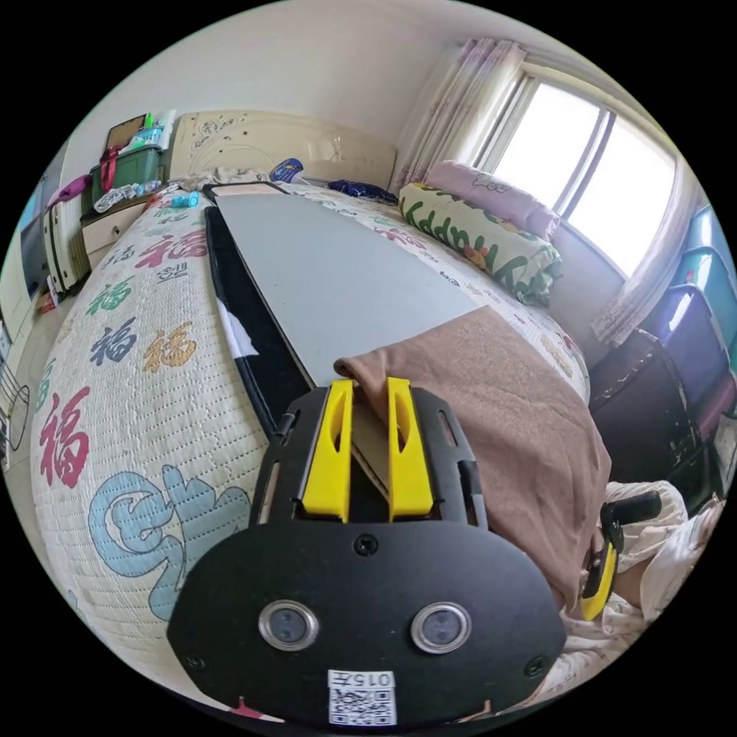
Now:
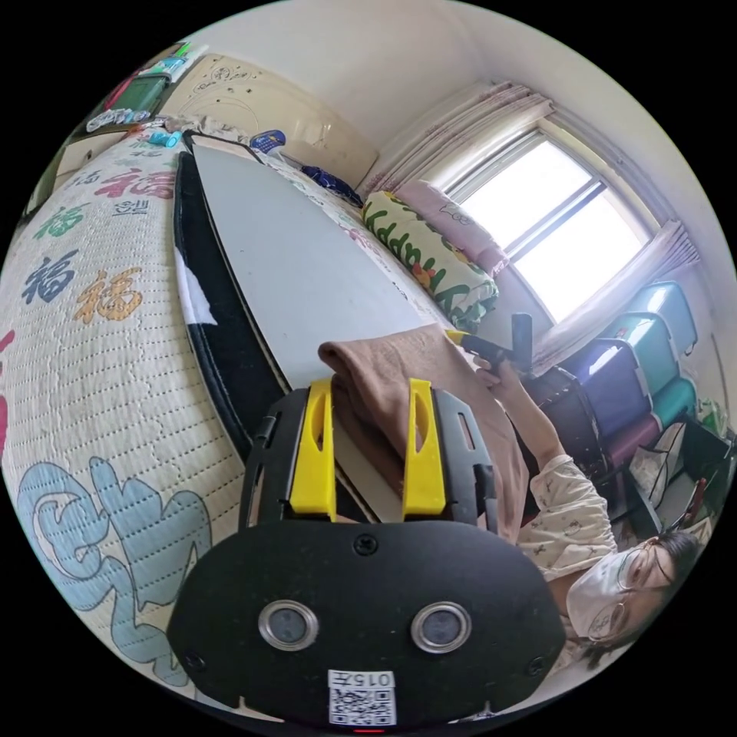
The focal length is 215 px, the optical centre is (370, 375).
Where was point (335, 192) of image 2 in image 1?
[367, 198]
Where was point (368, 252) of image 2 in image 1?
[410, 249]
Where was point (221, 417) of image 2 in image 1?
[263, 428]
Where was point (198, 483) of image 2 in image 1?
[244, 481]
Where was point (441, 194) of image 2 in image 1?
[470, 168]
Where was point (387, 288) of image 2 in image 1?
[432, 280]
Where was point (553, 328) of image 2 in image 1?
[626, 285]
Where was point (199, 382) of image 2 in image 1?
[247, 403]
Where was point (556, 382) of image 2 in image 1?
[639, 347]
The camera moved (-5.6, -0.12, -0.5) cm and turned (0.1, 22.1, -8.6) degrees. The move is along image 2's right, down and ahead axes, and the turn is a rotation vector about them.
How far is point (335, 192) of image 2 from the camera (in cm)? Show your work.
In image 1: (367, 198)
Lens distortion: too large to triangulate
Depth: about 149.1 cm
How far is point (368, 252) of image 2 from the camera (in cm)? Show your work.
In image 1: (410, 249)
Lens distortion: too large to triangulate
Depth: about 73.0 cm
